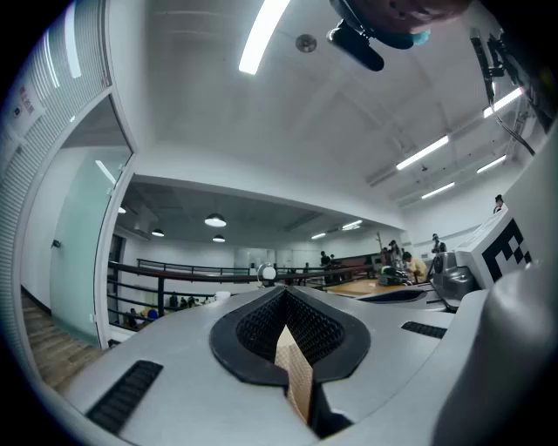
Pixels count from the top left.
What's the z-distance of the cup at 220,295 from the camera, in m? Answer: The cup at 220,295 sits about 0.77 metres away.
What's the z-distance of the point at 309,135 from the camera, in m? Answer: The point at 309,135 sits about 2.50 metres away.
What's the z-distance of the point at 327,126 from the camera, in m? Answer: The point at 327,126 sits about 2.28 metres away.
